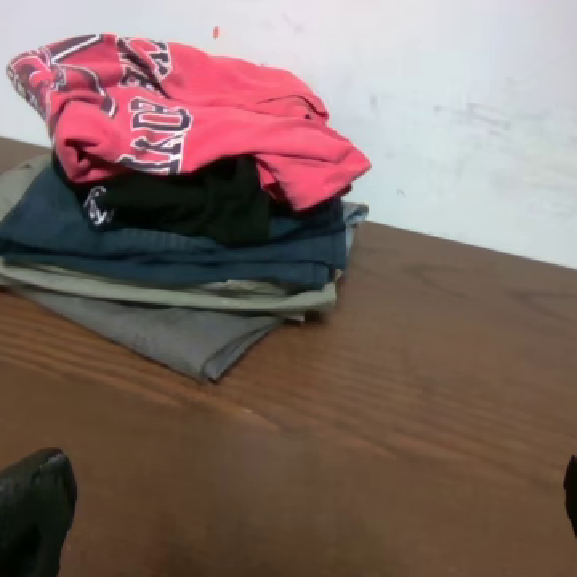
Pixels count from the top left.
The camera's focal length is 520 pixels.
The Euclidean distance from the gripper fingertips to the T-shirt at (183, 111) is 0.333 m.
